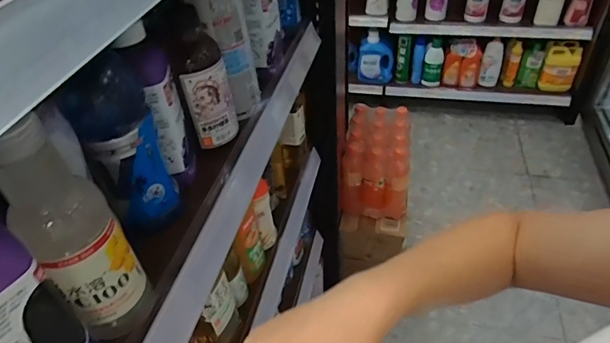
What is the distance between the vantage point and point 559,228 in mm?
357

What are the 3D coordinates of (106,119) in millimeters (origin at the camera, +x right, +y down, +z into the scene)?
(-167, -44, 373)

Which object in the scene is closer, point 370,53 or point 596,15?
point 596,15

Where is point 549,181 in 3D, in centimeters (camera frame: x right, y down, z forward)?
(112.8, 4.6, 204.8)

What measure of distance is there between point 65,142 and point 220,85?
196mm

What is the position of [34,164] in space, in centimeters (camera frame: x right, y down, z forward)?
(-17.4, -0.5, 28.6)

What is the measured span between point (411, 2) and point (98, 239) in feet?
7.062

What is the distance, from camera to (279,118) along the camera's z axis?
644mm

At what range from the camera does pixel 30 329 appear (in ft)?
0.912

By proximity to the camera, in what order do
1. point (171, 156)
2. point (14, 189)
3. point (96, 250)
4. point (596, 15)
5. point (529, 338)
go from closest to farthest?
point (14, 189)
point (96, 250)
point (171, 156)
point (529, 338)
point (596, 15)

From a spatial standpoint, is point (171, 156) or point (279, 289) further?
point (279, 289)

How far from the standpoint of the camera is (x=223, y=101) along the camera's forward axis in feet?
1.688

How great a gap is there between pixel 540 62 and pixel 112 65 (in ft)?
7.399

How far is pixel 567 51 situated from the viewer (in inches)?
79.87

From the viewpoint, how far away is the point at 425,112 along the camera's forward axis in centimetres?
248.0

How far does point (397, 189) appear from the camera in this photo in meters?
1.256

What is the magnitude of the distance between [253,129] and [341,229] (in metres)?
0.810

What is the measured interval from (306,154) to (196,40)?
55.9cm

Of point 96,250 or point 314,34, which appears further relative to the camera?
point 314,34

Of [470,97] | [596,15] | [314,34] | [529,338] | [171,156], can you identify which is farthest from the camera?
[470,97]

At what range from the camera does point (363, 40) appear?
243.7cm

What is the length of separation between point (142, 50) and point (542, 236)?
388mm

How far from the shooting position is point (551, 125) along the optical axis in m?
2.274
